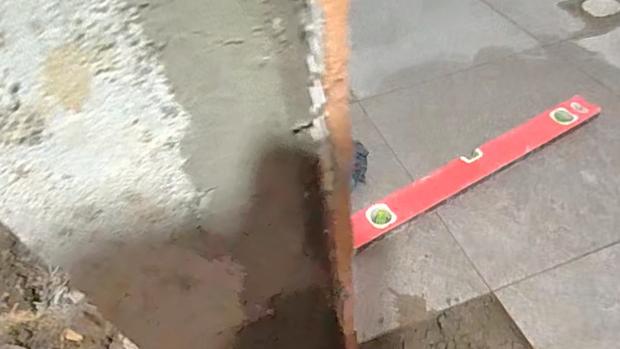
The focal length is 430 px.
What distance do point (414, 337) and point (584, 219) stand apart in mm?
362

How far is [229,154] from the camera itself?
0.505ft

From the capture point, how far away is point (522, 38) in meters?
1.141

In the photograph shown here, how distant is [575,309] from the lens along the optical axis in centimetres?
61.5

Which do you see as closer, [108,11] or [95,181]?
[108,11]

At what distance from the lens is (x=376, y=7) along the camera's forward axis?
1285 millimetres

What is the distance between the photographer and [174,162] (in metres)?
0.148

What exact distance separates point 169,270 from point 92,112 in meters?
0.090

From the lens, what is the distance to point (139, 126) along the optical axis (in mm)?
137

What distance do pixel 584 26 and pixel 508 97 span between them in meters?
0.433

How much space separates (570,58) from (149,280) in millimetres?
1154

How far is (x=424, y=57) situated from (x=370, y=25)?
216mm

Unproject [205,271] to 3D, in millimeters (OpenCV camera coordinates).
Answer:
(-49, 46, 202)

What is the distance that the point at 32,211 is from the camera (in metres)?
0.145

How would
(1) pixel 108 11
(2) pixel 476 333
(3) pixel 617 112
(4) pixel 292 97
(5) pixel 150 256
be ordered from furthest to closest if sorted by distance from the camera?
(3) pixel 617 112
(2) pixel 476 333
(5) pixel 150 256
(4) pixel 292 97
(1) pixel 108 11

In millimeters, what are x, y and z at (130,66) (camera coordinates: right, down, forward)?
(-51, -31, 122)

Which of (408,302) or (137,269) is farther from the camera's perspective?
(408,302)

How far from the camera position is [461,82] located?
102.3 centimetres

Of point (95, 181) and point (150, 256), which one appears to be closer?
point (95, 181)

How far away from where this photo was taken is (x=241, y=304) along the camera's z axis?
23.1 cm

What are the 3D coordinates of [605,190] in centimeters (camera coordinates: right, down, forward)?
(52.3, 2.8, 75.9)

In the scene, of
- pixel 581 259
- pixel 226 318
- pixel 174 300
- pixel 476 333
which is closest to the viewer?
pixel 174 300

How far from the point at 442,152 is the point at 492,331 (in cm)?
36.7
